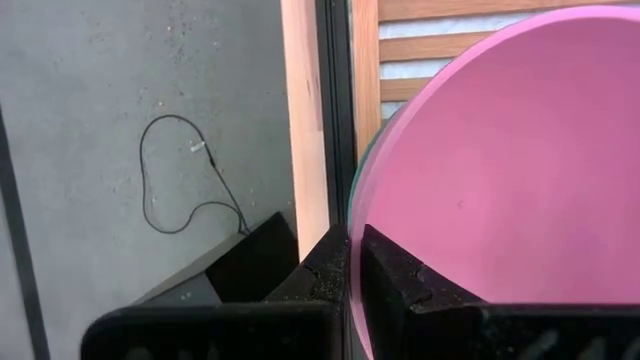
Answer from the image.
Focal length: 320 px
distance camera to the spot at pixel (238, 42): 102.9 centimeters
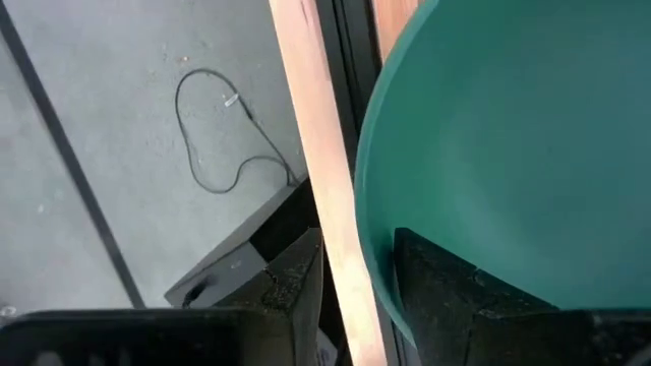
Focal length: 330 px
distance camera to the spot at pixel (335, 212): 18.5 centimeters
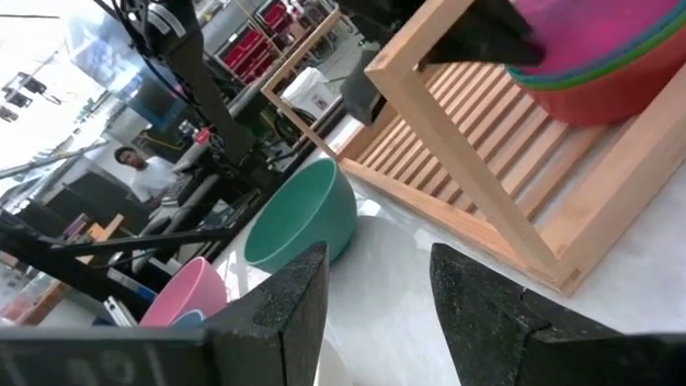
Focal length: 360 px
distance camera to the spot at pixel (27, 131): 374.5 centimeters
